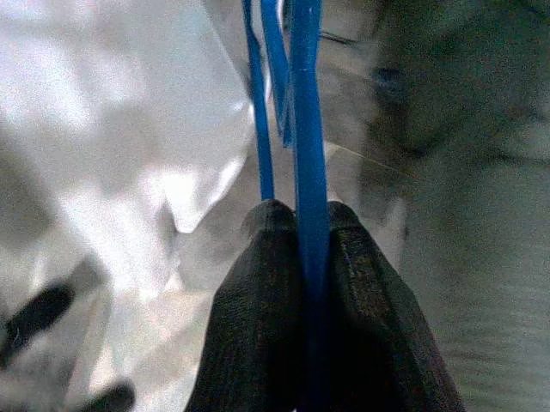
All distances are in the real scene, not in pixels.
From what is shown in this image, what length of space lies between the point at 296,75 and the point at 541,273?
0.48 m

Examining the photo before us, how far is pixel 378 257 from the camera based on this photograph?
69mm

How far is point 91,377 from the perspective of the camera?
2.023ft

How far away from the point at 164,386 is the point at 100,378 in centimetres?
11.2

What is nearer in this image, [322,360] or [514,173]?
[322,360]

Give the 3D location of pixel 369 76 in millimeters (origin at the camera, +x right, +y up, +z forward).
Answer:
(274, 366, 996)

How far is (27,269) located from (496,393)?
78.8cm

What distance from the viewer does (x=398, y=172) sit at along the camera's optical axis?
2.929ft

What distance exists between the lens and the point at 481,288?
17.67 inches

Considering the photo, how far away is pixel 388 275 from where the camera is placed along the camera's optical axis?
0.07m

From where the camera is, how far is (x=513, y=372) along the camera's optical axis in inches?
15.95

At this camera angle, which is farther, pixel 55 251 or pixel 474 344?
pixel 55 251

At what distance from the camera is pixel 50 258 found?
685 millimetres

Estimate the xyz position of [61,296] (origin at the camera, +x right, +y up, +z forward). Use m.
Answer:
(-0.397, -0.172, 0.646)

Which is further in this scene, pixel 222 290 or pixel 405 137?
pixel 405 137

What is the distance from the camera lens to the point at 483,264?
45.7 centimetres

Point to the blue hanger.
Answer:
(306,111)

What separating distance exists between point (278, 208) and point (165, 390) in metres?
0.68
